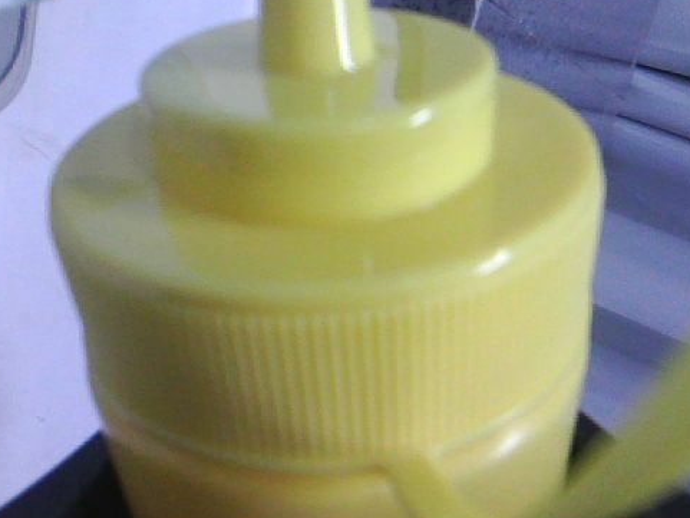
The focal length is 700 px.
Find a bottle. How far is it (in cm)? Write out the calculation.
Pixel: (327, 243)
Edge pixels: (69, 278), (591, 278)
Size in pixels = 591 − 69 = 522 px
True size ≈ 5.4 cm
Distance = focal length × true size ÷ size in pixels = 700 × 5.4 ÷ 522 = 7.2 cm
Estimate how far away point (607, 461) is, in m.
0.087
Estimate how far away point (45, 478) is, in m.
0.087
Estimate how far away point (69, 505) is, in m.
0.081
